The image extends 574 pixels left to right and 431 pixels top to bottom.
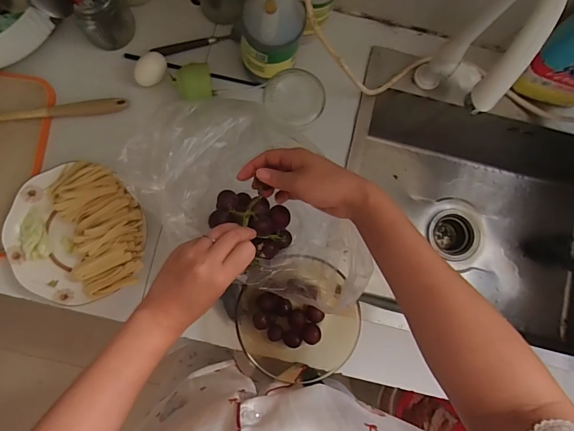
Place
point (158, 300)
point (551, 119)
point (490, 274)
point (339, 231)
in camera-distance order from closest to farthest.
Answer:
point (158, 300), point (339, 231), point (551, 119), point (490, 274)

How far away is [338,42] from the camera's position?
624 millimetres

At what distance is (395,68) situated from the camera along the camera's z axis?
2.028ft

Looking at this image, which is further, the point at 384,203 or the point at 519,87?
the point at 519,87

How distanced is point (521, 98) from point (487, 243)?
1.035 feet

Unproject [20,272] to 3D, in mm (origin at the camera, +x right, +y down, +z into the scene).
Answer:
(-387, 82, 495)

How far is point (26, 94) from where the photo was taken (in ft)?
1.773

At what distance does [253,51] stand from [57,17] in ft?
0.843

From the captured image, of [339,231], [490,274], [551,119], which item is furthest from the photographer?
[490,274]

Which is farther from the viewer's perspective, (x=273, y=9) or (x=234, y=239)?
(x=273, y=9)

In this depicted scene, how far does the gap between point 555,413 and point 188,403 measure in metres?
0.363

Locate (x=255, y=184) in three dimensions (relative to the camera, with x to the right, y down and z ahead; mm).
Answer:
(-40, -39, 446)

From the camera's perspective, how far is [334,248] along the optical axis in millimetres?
495

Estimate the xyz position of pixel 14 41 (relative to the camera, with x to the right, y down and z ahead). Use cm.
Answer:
(-41.5, -26.5, 52.1)

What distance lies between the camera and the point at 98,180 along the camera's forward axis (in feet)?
1.662

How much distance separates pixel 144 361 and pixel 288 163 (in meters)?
0.254

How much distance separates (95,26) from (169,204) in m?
0.342

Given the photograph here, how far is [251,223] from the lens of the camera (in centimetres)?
43.0

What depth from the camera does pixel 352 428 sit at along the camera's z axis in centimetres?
24.5

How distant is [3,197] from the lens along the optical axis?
52.3cm

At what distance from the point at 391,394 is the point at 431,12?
2.806 ft

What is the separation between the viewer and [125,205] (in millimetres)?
516
